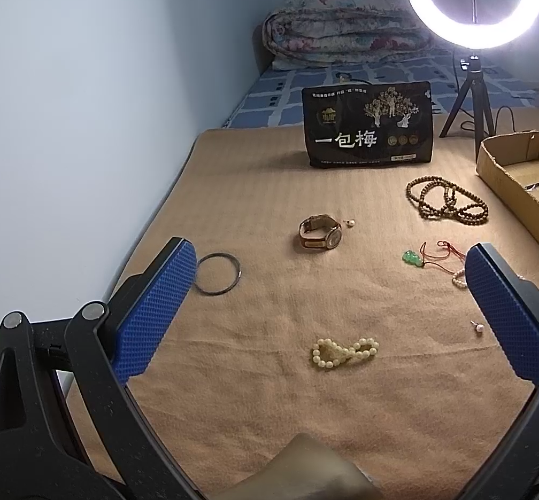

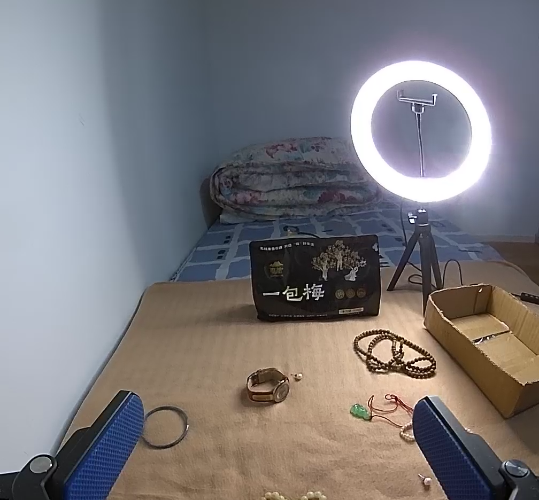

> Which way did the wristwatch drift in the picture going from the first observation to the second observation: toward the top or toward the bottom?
toward the bottom
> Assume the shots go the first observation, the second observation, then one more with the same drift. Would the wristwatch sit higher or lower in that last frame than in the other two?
lower
